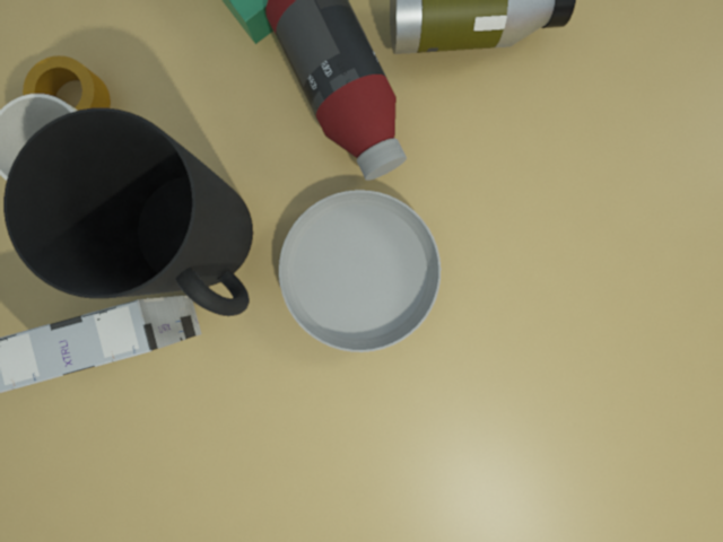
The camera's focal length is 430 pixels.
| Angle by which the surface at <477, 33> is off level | 68 degrees |
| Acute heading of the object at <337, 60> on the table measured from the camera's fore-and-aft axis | 30 degrees |
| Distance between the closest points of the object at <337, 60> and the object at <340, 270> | 0.007 m |
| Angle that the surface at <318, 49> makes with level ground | 20 degrees |
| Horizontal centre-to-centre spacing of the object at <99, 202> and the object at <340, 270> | 0.119 m |
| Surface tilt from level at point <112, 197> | 88 degrees |
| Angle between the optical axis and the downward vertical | 1 degree |
